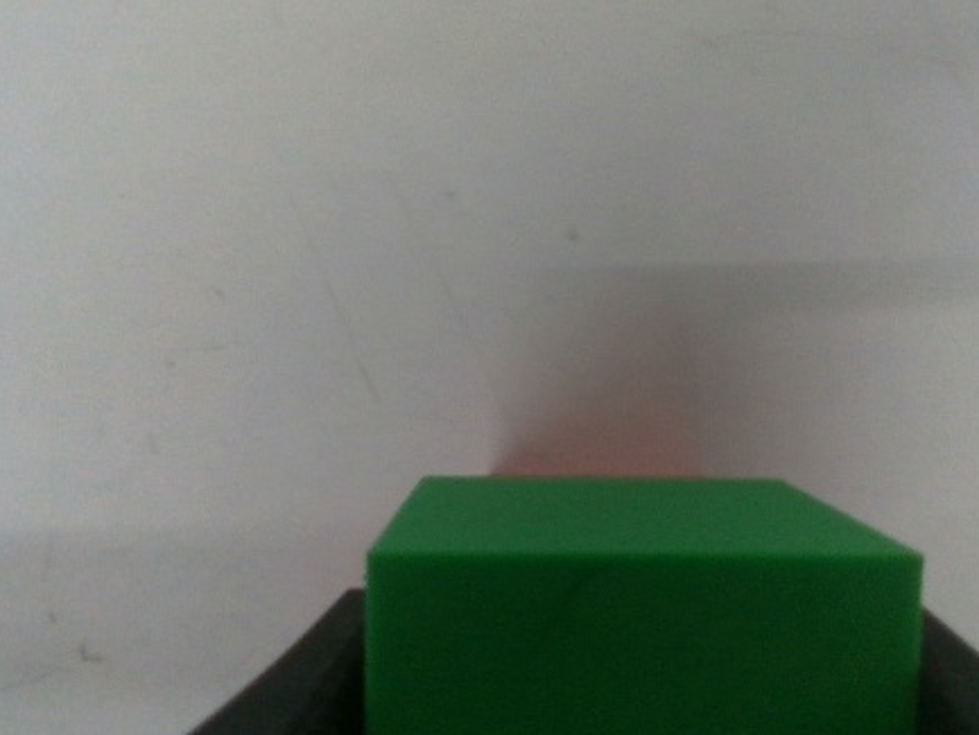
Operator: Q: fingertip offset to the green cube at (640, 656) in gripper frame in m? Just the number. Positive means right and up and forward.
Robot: [0.002, 0.012, -0.014]
